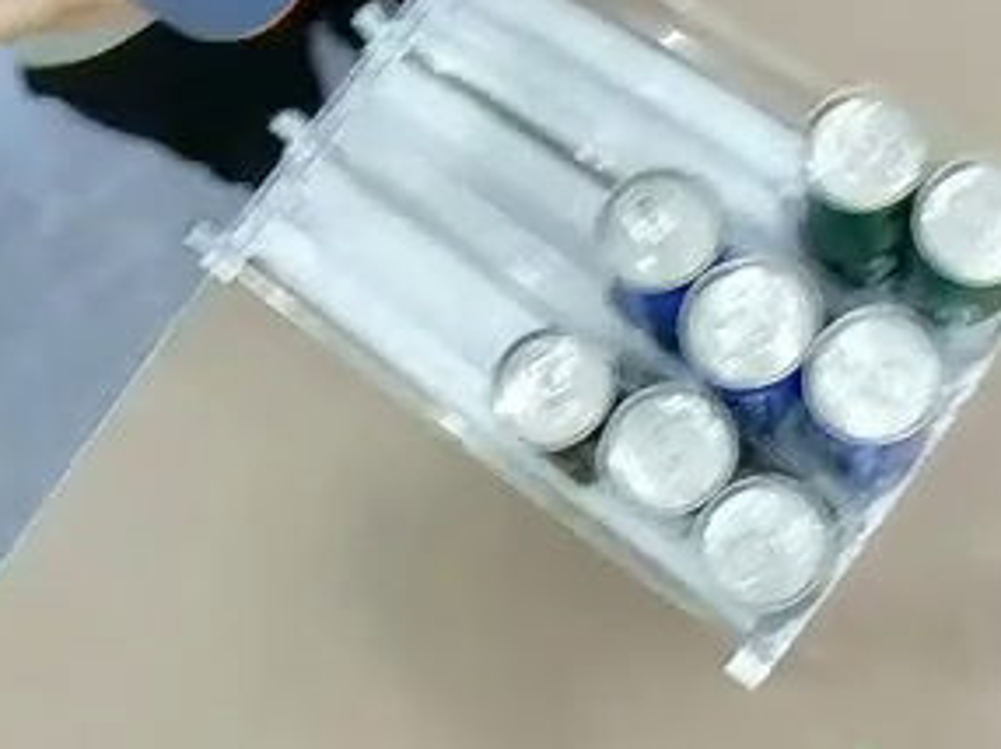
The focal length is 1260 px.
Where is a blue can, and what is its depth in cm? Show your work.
Position in the image: (754, 313)
Endpoints: (727, 399), (771, 255)
Apparent span = sqrt((771 - 727)**2 + (399 - 255)**2) = 151 px
True span ~ 5.8 cm
Distance = focal length * true span / apparent span = 1260 * 5.8 / 151 = 48.4 cm
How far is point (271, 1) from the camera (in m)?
0.420
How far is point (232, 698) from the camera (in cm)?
64.8
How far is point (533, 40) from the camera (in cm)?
67.3
